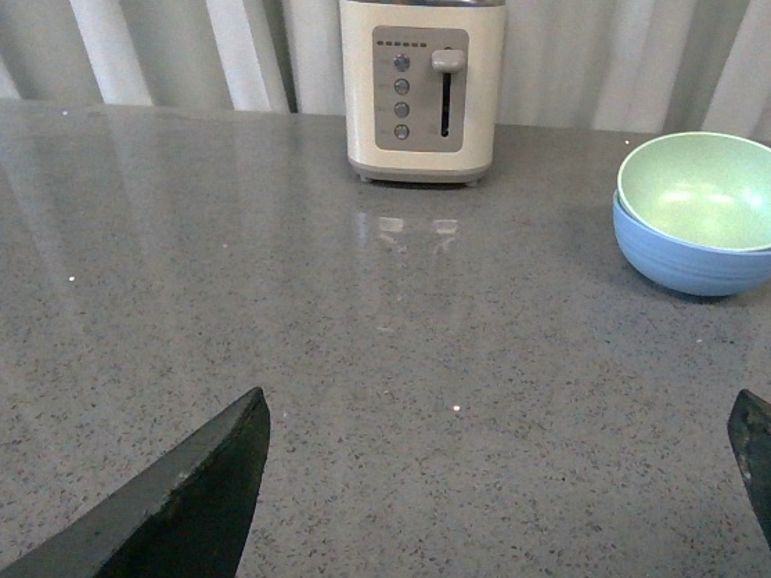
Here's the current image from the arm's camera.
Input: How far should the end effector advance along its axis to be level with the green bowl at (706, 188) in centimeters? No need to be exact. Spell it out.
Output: Thirty-six centimetres.
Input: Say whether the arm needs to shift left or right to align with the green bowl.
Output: Right.
